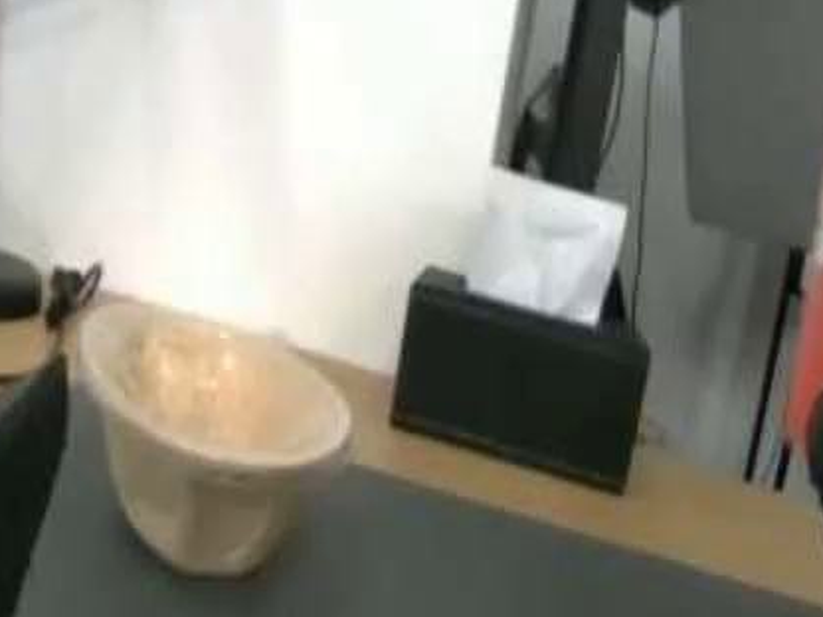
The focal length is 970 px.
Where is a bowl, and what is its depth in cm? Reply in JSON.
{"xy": [226, 473], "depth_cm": 43.9}
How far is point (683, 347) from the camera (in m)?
3.00
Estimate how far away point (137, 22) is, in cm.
94.9
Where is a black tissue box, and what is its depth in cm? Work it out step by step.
Location: (503, 380)
Endpoints: (402, 342), (637, 414)
Span in the image = sqrt((637 - 402)^2 + (414 - 342)^2) = 246 px
Real span: about 19.0 cm
Depth = focal length * real span / span in the image = 970 * 19.0 / 246 = 74.9 cm
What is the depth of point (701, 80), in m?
2.03
